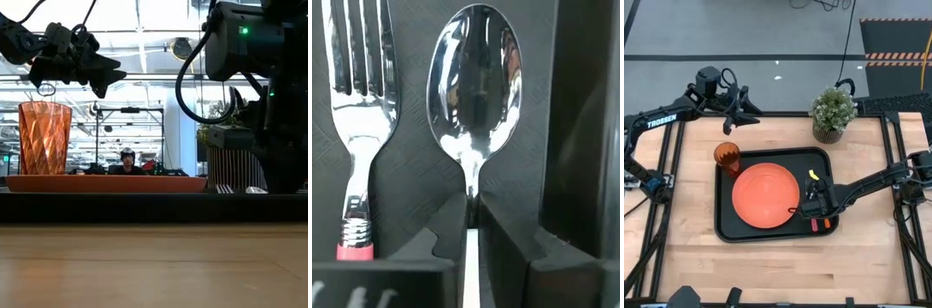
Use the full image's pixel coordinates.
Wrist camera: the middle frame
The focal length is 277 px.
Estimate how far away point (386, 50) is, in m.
0.105
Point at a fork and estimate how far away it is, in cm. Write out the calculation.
Pixel: (359, 101)
Opposite edges: (337, 130), (395, 127)
Size in pixels = √((395 - 337)² + (130 - 127)²) = 58 px
Actual size ≈ 2.2 cm
Distance = focal length · actual size / size in pixels = 277 · 2.2 / 58 = 10.5 cm
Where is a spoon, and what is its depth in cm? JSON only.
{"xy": [473, 81], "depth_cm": 9.8}
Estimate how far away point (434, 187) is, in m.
0.110
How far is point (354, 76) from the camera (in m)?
0.104
